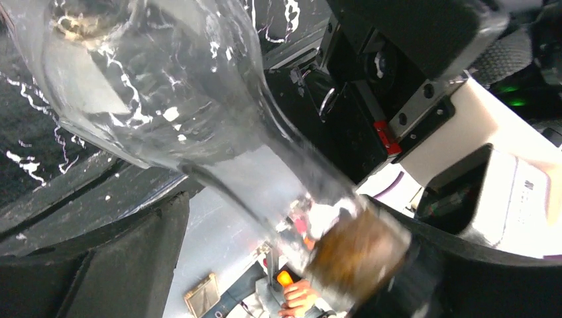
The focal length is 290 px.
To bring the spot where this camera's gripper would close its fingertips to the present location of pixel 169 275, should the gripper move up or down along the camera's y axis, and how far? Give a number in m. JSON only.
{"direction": "down", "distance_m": 0.031}

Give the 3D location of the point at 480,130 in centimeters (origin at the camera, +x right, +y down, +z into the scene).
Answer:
(8.0, -1.2, 11.1)

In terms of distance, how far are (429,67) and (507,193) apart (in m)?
0.055

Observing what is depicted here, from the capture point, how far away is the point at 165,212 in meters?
0.116

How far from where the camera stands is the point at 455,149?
12.2cm

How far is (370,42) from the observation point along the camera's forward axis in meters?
0.137

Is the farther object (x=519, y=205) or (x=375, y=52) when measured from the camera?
(x=375, y=52)

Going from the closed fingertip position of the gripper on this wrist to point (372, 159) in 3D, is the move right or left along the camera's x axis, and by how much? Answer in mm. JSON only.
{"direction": "right", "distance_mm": 53}

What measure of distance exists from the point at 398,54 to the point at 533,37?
0.065 m

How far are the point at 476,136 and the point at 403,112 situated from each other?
0.031 meters

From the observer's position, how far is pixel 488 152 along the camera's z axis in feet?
0.352

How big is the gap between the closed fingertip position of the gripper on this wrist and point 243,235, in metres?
0.527

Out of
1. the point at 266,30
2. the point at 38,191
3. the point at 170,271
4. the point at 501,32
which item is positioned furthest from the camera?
the point at 266,30

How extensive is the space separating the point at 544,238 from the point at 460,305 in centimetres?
5.7

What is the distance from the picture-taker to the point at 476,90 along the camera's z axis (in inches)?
4.33

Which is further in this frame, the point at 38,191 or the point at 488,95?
the point at 38,191

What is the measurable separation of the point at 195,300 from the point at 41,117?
55.3cm

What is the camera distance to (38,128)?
0.221 metres

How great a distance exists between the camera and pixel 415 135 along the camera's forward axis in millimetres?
135

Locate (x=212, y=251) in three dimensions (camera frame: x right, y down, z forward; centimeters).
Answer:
(-12.8, 18.1, 57.7)

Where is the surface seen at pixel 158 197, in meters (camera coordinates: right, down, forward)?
(-0.151, 0.045, 0.368)

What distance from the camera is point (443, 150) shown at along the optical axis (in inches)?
5.00

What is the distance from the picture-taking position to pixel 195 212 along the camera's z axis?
0.452m

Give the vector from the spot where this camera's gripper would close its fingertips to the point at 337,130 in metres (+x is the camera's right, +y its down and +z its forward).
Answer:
(0.040, -0.037, 0.027)

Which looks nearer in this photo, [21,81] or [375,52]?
[375,52]

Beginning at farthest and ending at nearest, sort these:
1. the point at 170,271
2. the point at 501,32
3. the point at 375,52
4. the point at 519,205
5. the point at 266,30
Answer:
the point at 266,30
the point at 375,52
the point at 170,271
the point at 519,205
the point at 501,32

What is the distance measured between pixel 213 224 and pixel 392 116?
42.6cm
